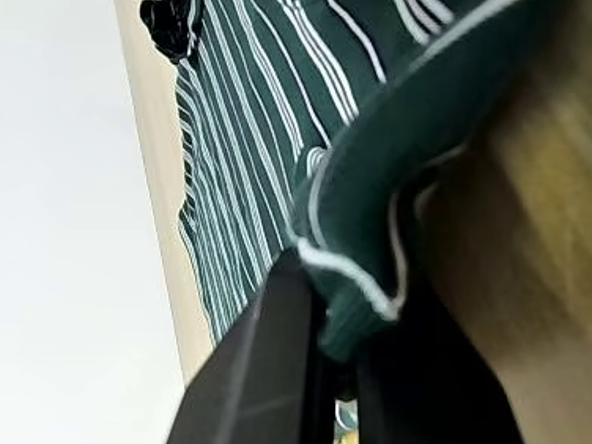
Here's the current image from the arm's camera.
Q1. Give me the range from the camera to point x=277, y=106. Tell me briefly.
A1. About 15.8 centimeters from the camera.

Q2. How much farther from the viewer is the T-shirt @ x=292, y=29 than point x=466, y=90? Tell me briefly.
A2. Looks like 7.0 centimeters.

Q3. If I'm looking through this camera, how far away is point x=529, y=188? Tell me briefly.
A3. Around 7.9 centimeters.

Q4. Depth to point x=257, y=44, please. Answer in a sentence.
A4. It's roughly 16.4 centimeters from the lens.

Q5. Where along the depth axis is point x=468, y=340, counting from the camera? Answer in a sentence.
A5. The depth is 6.6 centimeters.

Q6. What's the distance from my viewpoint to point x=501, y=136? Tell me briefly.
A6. Roughly 8.2 centimeters from the viewpoint.

